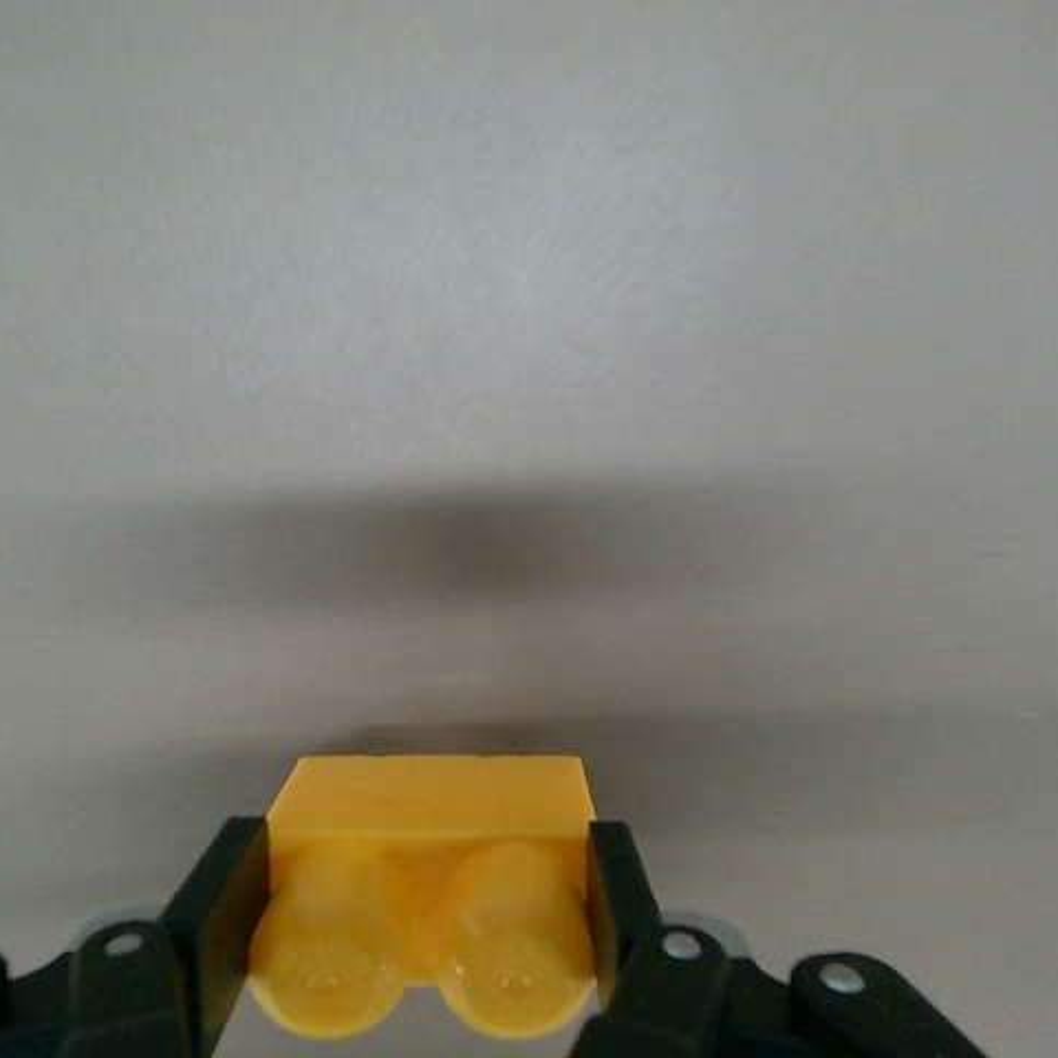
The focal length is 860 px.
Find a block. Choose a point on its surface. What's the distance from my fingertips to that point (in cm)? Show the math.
Where the fingertips would meet: pixel (427, 861), depth ≈ 16.4 cm
Block: pixel (428, 821), depth ≈ 15.1 cm
Forward = object depth - fingertip depth = 15.1 - 16.4 = -1.3 cm
Right of the fingertips ≈ 0.1 cm
Down from the fingertips ≈ -1.2 cm
Straight-line distance = √(forward² + right² + down²) = √((-1.3)² + 0.1² + (-1.2)²) = 1.8 cm
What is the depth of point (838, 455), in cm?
20.6
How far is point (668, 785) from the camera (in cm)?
22.1
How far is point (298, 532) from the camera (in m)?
0.208
